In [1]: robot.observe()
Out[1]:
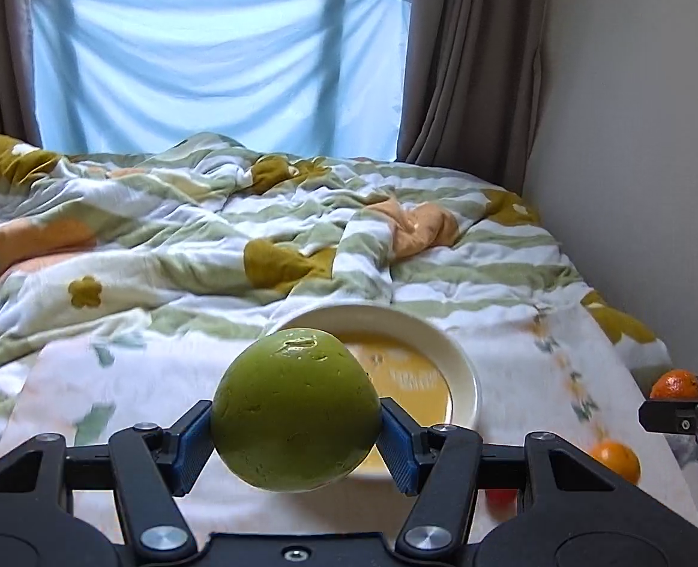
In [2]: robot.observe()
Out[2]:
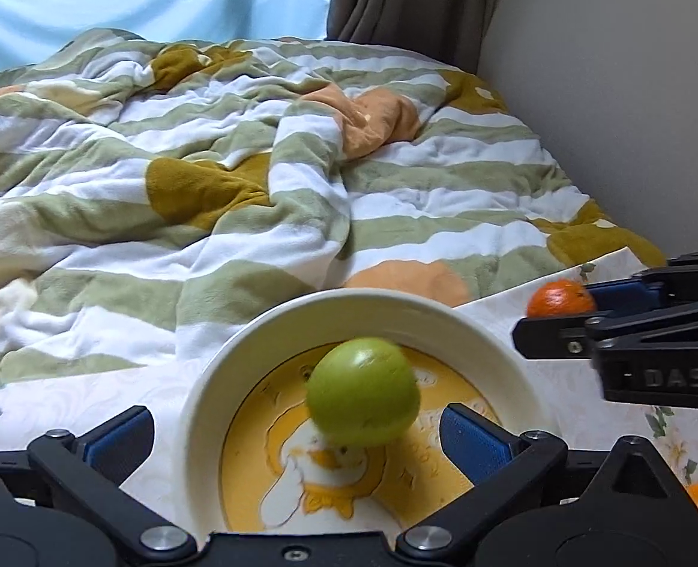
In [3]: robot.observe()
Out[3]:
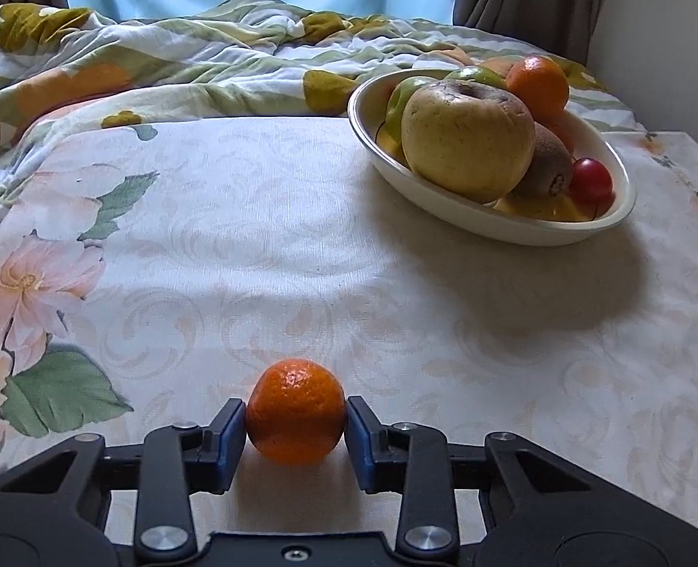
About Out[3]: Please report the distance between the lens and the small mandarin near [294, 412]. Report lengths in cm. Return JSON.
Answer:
{"answer_cm": 12.8}
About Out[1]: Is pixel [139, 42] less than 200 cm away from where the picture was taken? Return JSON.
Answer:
{"answer": true}
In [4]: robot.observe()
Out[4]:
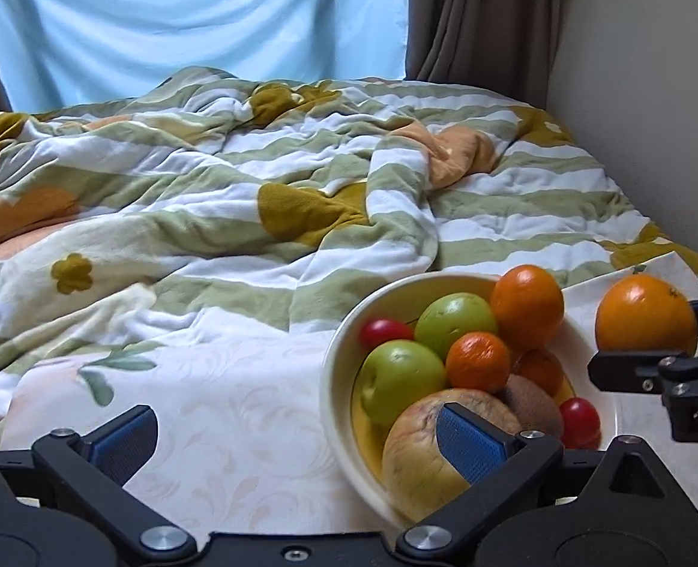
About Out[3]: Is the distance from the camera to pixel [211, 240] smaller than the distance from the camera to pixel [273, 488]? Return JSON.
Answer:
{"answer": false}
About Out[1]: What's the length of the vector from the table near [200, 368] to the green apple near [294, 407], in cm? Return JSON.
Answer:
{"answer_cm": 31.1}
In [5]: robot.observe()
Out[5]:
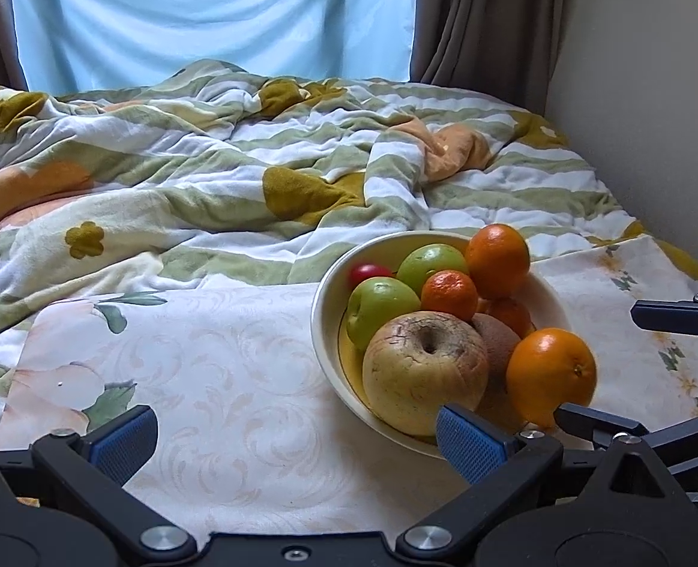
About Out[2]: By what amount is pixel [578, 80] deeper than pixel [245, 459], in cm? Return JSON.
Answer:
{"answer_cm": 65.6}
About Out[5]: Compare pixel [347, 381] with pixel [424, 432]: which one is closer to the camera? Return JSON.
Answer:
{"answer": "pixel [424, 432]"}
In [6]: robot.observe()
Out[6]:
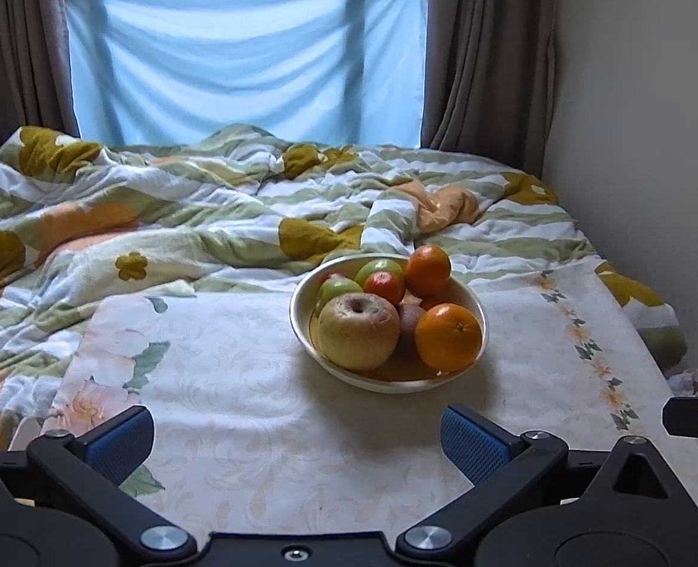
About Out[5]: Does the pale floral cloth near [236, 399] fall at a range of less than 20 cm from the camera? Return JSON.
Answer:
{"answer": false}
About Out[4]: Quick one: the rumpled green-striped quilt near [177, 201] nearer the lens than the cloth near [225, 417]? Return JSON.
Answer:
{"answer": false}
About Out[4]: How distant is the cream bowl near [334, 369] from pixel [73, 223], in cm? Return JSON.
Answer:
{"answer_cm": 57.4}
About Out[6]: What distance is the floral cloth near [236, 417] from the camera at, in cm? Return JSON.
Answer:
{"answer_cm": 35.9}
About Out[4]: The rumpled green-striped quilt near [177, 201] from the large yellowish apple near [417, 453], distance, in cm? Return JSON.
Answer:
{"answer_cm": 60.8}
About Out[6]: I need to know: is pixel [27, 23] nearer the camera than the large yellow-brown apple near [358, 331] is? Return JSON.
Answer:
{"answer": false}
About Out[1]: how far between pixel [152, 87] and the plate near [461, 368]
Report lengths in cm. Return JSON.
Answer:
{"answer_cm": 139.9}
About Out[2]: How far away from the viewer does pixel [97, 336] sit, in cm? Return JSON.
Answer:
{"answer_cm": 40.4}
